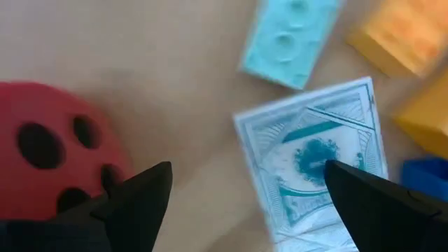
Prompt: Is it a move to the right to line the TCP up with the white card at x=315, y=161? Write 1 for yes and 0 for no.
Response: 1

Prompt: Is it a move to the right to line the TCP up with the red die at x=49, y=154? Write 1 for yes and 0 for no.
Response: 0

